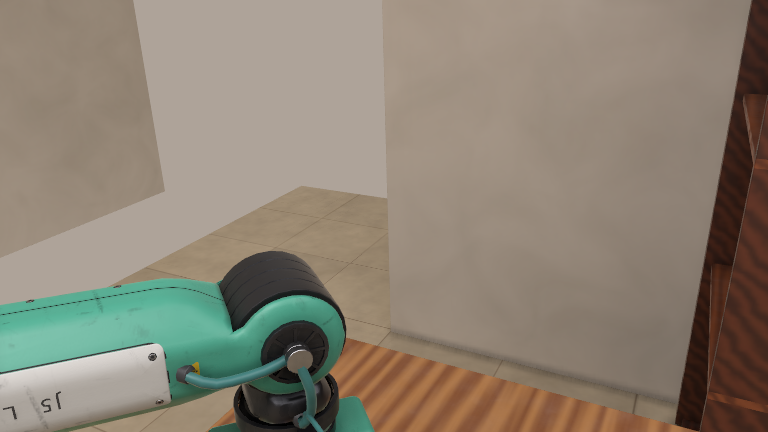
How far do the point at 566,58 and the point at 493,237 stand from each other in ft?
2.261

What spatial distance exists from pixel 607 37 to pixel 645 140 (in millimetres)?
341

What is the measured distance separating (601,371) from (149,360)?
2.194 meters

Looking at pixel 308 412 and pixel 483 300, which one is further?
pixel 483 300

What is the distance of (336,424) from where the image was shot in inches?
16.65

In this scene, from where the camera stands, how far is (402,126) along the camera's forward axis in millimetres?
2282

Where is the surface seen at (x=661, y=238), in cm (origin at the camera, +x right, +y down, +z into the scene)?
(90.4, 7.3, 198.8)

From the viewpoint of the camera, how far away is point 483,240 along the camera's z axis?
228.9cm

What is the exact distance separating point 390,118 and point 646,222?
96.7 cm

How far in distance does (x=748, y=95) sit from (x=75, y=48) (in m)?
3.596

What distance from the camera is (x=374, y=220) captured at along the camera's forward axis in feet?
12.667

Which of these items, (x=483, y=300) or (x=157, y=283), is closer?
(x=157, y=283)

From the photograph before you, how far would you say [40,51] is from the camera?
11.526 ft

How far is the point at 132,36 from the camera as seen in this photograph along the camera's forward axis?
13.316ft

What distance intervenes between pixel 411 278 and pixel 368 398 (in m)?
1.517

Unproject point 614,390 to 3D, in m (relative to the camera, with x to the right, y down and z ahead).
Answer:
(0.846, 0.640, 2.238)

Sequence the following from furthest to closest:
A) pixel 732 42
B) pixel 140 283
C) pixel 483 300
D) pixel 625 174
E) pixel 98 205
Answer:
1. pixel 98 205
2. pixel 483 300
3. pixel 625 174
4. pixel 732 42
5. pixel 140 283

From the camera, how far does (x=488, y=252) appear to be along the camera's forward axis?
2.296m

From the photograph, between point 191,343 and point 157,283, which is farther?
point 157,283

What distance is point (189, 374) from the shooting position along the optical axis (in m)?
0.330

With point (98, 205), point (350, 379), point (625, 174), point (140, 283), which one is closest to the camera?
point (140, 283)

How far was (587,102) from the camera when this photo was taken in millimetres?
1950

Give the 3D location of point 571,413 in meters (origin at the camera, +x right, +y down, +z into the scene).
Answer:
(0.290, 0.305, 0.942)
